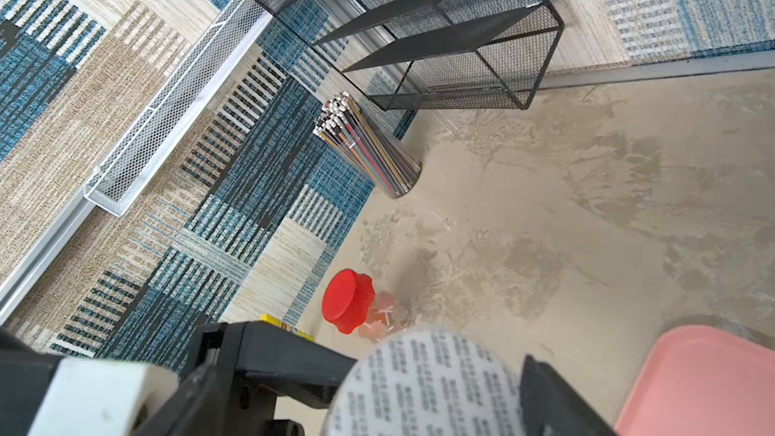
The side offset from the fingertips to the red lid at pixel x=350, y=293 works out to 3.1 cm to the left.
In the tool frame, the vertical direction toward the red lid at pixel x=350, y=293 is down.
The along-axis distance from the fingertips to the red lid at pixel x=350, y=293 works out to 30.6 cm.
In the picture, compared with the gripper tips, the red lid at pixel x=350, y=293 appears higher.
